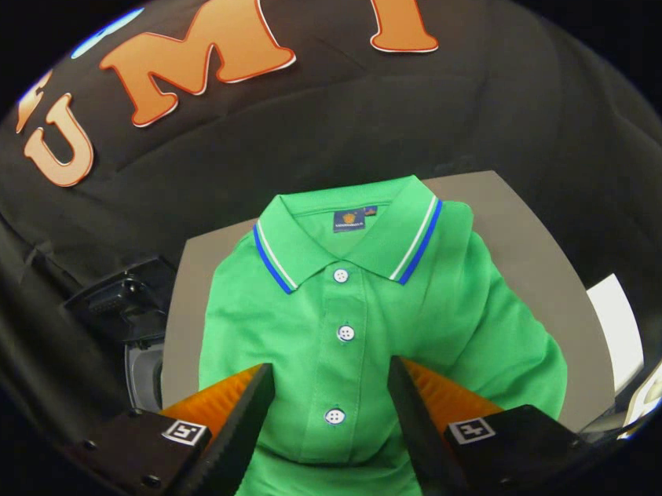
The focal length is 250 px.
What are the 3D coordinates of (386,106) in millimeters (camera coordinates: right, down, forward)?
(131, -395, 506)

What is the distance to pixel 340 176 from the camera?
0.662 metres

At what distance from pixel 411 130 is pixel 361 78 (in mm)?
210

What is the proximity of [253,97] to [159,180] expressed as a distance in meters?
0.353

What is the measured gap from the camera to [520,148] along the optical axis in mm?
601

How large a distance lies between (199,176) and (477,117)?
2.573 feet

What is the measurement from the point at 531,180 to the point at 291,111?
2.895 ft

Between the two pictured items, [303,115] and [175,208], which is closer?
[303,115]

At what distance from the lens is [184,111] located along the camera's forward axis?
1.357ft

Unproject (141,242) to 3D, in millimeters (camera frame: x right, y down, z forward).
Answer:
(-662, -34, 701)

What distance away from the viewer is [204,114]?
441 millimetres

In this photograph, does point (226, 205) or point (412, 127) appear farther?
point (226, 205)

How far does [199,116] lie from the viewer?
1.443 ft

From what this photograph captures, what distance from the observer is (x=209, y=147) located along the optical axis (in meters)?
0.514

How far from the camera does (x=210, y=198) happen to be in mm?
638

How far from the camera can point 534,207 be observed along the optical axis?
80.4 centimetres

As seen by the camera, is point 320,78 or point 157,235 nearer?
point 320,78

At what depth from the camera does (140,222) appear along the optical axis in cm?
63.6

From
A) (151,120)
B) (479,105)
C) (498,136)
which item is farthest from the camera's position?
(498,136)

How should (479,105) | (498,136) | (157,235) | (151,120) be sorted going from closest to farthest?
(151,120)
(479,105)
(498,136)
(157,235)

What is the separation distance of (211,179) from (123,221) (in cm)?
37.8

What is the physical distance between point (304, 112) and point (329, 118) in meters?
0.061

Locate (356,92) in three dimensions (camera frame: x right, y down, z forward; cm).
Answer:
(5.4, -41.1, 46.8)
